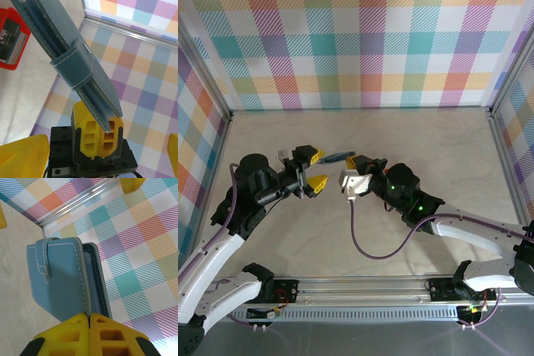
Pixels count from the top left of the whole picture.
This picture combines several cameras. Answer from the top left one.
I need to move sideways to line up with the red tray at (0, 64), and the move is 247 millimeters left.
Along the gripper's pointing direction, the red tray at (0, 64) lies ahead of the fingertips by 278 millimeters.
